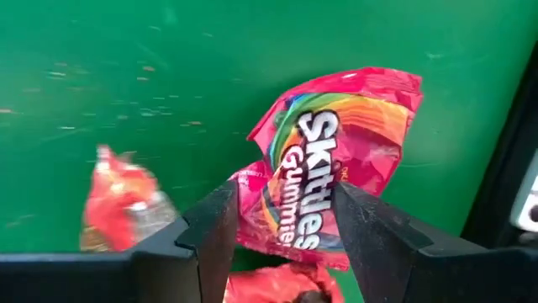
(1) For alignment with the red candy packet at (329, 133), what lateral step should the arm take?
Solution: Right 12 millimeters.
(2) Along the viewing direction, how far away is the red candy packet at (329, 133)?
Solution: 100 millimeters.
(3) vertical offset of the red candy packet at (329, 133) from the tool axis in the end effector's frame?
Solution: Up 26 millimeters.
